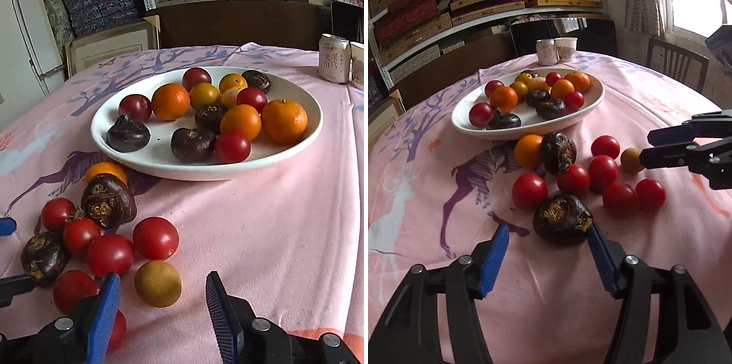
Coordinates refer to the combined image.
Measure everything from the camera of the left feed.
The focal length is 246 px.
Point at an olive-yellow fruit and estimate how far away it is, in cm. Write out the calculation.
Pixel: (157, 283)
Opposite edges: (152, 261), (163, 307)
Apparent span = √((163 - 152)² + (307 - 261)²) = 47 px
True span ≈ 2.8 cm
Depth = focal length × true span / apparent span = 246 × 2.8 / 47 = 14.7 cm
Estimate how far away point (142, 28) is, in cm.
101.3
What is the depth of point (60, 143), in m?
0.32
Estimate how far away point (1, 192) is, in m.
0.28
